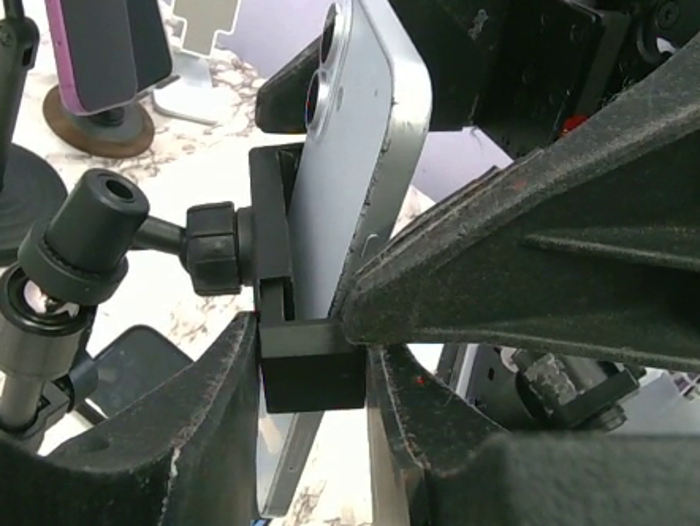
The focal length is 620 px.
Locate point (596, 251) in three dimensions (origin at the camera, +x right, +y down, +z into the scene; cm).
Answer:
(4.3, -0.2, 10.8)

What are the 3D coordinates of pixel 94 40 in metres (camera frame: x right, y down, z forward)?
(-0.129, -0.112, 0.306)

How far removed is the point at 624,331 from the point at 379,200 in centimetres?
5.6

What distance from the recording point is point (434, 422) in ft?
0.273

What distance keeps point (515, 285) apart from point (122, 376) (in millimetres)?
337

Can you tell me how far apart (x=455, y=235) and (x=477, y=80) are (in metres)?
0.112

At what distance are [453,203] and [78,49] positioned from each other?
0.251 metres

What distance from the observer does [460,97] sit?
0.664 feet

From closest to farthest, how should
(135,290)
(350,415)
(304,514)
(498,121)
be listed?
(304,514) → (350,415) → (498,121) → (135,290)

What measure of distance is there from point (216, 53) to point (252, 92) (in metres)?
0.067

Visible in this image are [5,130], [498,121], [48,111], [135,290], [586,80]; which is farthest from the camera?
[48,111]

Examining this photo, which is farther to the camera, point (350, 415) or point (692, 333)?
point (692, 333)

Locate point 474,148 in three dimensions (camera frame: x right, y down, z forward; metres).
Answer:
(0.147, -0.136, 0.732)

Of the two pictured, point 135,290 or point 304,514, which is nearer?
point 304,514

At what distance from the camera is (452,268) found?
10.8 centimetres

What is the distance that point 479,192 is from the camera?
11.1cm

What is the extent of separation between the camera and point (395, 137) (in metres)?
0.108

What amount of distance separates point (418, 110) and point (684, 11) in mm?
75

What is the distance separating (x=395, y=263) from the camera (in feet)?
0.360

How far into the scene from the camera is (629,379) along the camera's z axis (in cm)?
43.9

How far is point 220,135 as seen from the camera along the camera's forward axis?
61.9 centimetres

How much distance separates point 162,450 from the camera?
0.235 ft

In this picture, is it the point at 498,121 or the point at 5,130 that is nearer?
the point at 498,121
